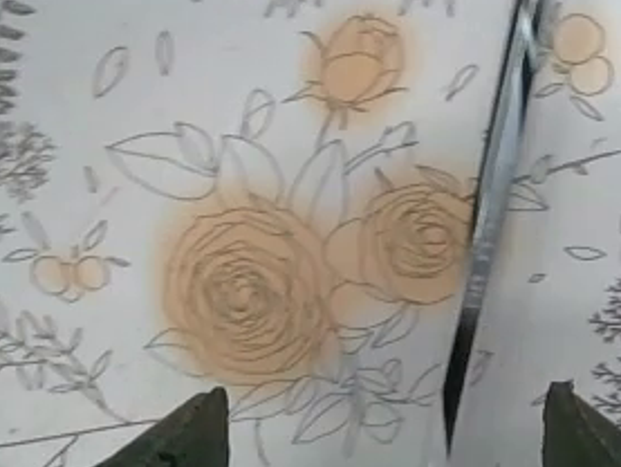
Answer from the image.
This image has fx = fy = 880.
* **distance from camera to pixel (108, 239):** 20.7 cm
* **distance from camera to pixel (216, 409):** 13.7 cm
* **distance from camera to pixel (10, 84):** 20.7 cm
* **distance from camera to pixel (588, 443):** 11.3 cm
